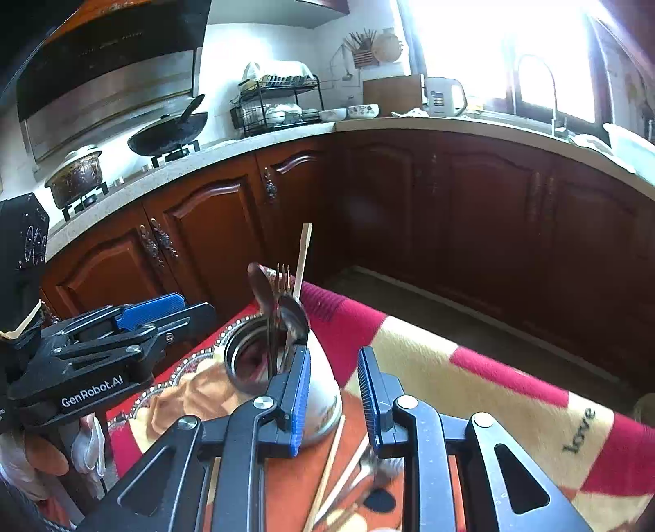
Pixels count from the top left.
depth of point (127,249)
Roughly 533 millimetres
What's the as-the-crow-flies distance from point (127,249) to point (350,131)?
Roughly 900 millimetres
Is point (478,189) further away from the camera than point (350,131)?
No
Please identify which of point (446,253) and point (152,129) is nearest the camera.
Point (152,129)
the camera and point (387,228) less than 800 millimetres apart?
No
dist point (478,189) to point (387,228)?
Roughly 438 millimetres
